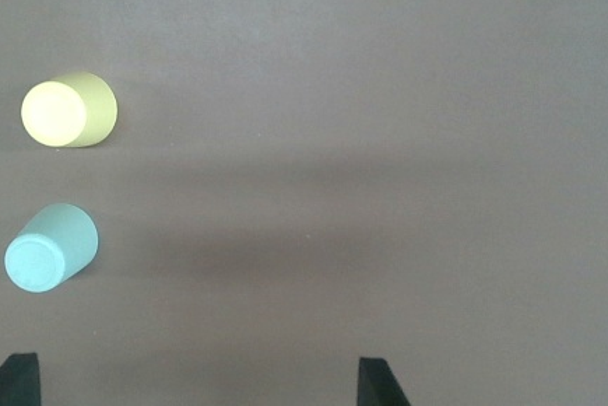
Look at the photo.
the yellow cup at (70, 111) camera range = 466 mm
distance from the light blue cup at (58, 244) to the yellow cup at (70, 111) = 118 mm
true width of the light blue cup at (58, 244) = 64 mm
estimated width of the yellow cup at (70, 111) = 64 mm
